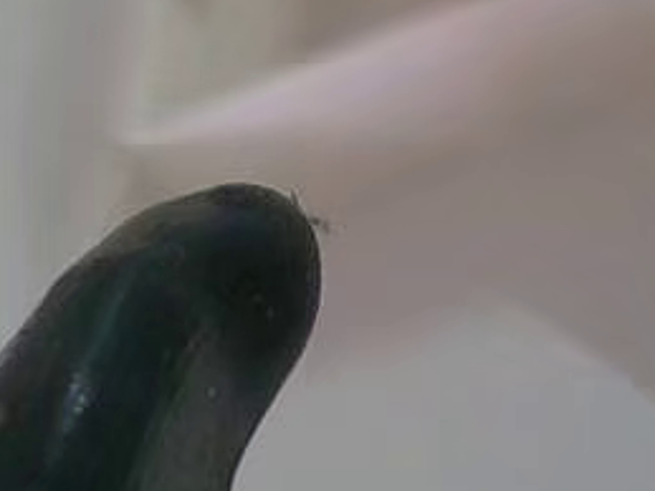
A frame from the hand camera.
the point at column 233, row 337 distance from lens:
8 cm
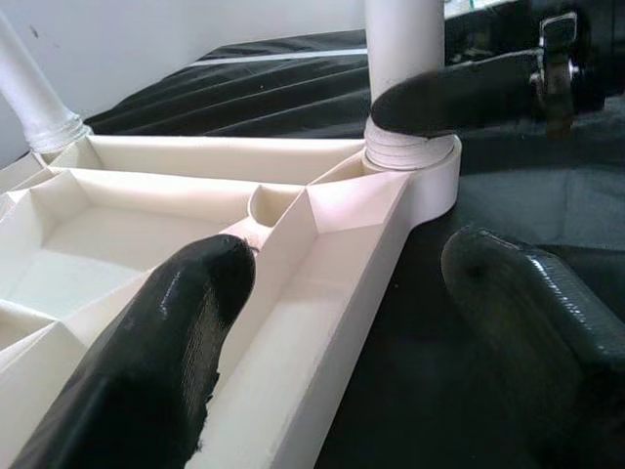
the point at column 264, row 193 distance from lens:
22 cm
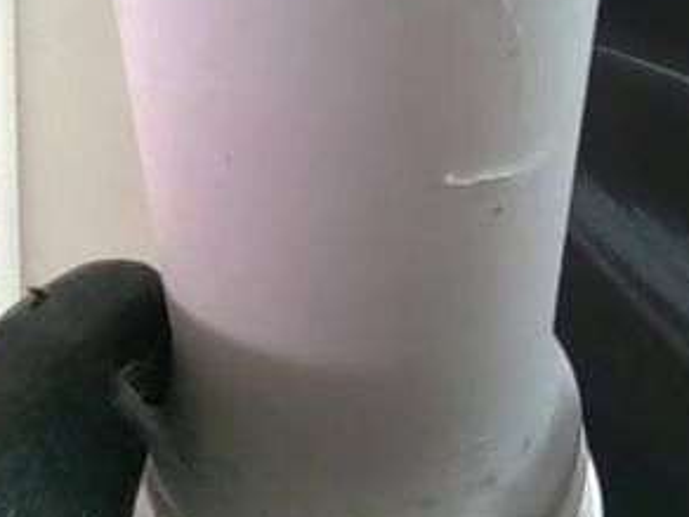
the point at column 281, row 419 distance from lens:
8 cm
